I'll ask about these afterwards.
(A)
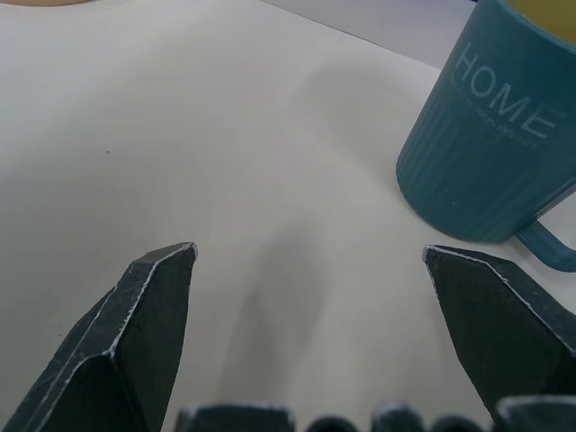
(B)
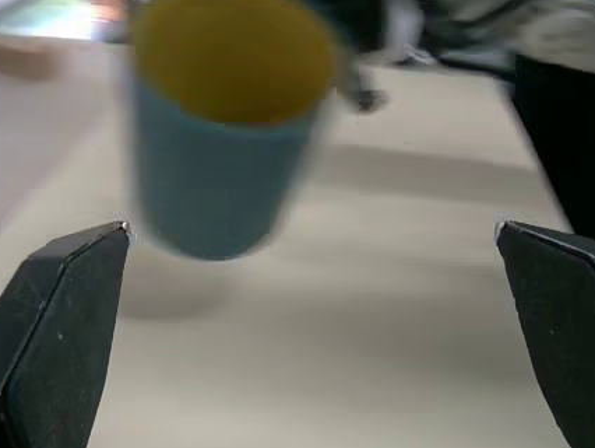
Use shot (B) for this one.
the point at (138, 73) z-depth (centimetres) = 20.1
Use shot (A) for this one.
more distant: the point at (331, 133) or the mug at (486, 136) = point at (331, 133)
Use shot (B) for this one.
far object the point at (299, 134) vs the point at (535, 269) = point at (299, 134)
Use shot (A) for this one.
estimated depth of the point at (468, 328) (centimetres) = 8.1
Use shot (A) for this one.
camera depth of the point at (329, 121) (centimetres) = 19.8
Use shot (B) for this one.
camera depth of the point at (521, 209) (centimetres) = 43.6
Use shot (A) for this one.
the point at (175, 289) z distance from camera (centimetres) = 8.3
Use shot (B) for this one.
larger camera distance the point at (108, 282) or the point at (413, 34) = point at (413, 34)
